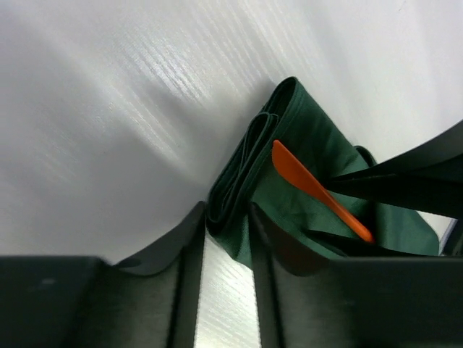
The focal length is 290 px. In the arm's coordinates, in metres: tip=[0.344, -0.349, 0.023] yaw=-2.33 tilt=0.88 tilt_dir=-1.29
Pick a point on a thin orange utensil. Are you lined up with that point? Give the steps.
Thin orange utensil: at (286, 164)
Going straight down, the gripper lands at: (225, 210)
Offset right in the image ≈ 0.035 m
Offset up in the image ≈ 0.022 m
Image right, in the arm's axes = (cos(yaw), sin(yaw)) = (cos(-2.33), sin(-2.33)) = (-0.688, -0.725)
Image up, in the arm's axes = (-sin(yaw), cos(yaw)) = (0.725, -0.688)
Move = offset right × image right + offset up × image up = 0.035 × (-0.688, -0.725) + 0.022 × (0.725, -0.688) = (-0.008, -0.041) m
New position = tip + move = (0.344, -0.349) + (-0.008, -0.041) = (0.336, -0.390) m
Distance to move = √((-0.008)² + (-0.041)²) = 0.042 m
Lined up (within 0.02 m)? 0.042 ≥ 0.02, so no
